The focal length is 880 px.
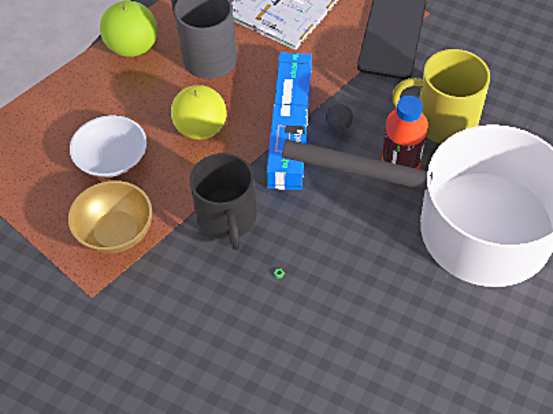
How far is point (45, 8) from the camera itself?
2.241 metres

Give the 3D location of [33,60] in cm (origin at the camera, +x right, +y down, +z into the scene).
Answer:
(-57.3, -34.8, 214.5)

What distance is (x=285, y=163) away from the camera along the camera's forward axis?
1.078m

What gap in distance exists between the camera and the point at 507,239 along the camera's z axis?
104.9 cm

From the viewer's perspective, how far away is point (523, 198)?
3.546 feet

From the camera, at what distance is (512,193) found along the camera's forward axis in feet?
3.562

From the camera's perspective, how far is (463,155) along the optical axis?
1.066 metres

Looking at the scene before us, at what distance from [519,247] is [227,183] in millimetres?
362

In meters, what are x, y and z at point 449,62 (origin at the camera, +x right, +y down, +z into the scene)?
(0.223, -0.187, 1.119)

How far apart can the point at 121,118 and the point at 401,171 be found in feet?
1.236

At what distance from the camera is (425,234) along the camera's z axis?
1042 millimetres

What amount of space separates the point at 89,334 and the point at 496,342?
0.456m

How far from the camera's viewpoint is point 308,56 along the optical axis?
1174mm

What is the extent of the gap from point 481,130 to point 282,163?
243 millimetres
